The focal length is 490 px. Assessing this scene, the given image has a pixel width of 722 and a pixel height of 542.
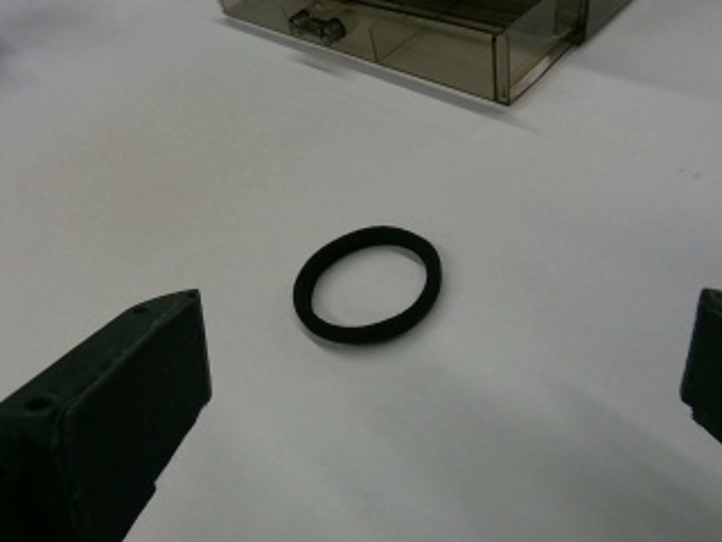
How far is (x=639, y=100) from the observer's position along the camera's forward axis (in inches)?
7.47

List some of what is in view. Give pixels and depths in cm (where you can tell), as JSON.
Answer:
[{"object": "ring", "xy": [368, 285]}, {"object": "drawer", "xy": [418, 37], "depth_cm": 21.1}]

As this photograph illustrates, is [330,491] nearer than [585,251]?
Yes

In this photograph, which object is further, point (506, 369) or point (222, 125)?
point (222, 125)

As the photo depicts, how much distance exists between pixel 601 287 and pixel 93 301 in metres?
0.18

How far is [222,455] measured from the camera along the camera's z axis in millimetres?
141

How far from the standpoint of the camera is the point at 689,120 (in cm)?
17.6

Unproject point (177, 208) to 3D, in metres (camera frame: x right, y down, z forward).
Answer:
(-0.078, -0.027, 0.217)

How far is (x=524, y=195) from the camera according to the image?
0.17 m

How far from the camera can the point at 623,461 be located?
0.368 ft

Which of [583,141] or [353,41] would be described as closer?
[583,141]

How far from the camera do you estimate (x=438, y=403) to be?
133 millimetres

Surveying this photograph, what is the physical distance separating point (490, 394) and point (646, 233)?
0.245 ft

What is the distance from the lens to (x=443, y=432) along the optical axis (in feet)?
0.42

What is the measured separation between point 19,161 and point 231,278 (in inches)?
6.98

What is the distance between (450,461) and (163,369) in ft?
0.25

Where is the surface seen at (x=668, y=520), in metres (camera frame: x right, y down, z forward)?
(0.068, 0.055, 0.103)

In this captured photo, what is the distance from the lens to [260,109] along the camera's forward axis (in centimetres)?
25.3
